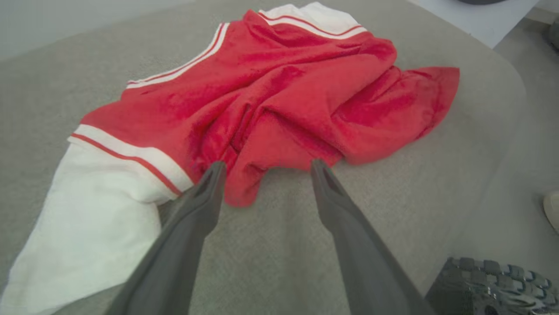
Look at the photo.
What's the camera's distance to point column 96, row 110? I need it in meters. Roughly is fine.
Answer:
About 0.17 metres from the camera.
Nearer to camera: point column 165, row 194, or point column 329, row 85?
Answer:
Point column 165, row 194 is closer.
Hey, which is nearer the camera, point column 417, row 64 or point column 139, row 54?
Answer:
Point column 139, row 54 is in front.
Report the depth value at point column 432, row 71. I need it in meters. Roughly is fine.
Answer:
The depth is 0.26 metres.
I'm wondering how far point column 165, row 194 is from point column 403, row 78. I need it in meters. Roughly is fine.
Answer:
Somewhere around 0.28 metres.
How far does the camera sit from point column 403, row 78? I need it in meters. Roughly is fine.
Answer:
0.25 metres from the camera.
